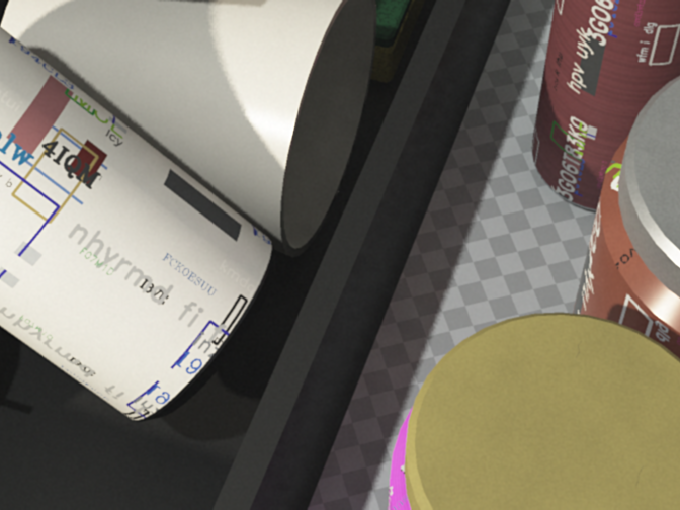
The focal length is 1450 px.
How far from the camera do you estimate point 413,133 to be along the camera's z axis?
44.0 centimetres

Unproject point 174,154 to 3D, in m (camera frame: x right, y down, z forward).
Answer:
(-0.051, -0.031, 0.446)

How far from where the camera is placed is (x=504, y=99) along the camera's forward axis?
0.54 m

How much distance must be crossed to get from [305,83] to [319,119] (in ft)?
0.29

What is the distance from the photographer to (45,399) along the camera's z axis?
465 mm

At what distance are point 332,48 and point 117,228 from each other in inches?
5.71

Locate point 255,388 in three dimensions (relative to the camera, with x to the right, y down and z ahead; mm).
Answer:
(-27, 43, 467)

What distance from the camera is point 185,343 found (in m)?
0.39

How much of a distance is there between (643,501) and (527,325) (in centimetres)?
5.2

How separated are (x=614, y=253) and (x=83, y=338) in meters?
0.14

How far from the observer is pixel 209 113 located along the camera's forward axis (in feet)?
1.43

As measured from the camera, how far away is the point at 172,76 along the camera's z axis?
0.44m

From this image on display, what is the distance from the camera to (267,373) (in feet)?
1.54

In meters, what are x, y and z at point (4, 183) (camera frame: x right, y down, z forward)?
(-0.086, -0.018, 0.375)

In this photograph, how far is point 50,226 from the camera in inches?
14.95

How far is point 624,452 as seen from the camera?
0.33 meters

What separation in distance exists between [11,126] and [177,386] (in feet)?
0.27

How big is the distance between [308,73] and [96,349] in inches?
4.02
